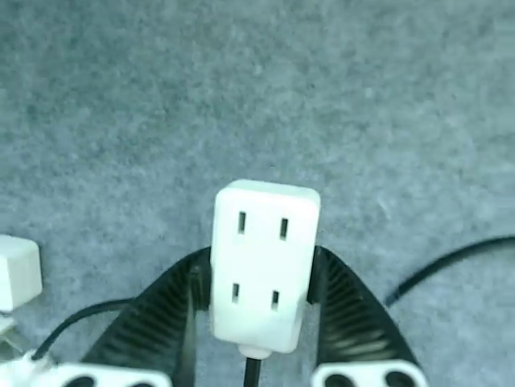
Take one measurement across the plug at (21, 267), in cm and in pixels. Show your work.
Actual size ≈ 3.1 cm
Opposite edges: (21, 238), (21, 304)
Apparent size = 304 - 238 = 66 px
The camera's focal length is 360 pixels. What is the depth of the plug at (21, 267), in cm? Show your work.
Distance = focal length * actual size / apparent size = 360 * 3.1 / 66 = 16.9 cm
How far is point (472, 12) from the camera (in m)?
0.13
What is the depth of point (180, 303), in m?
0.10
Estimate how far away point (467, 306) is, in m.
0.16
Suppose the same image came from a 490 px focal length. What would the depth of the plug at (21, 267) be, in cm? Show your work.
Distance = focal length * actual size / apparent size = 490 * 3.1 / 66 = 23.0 cm
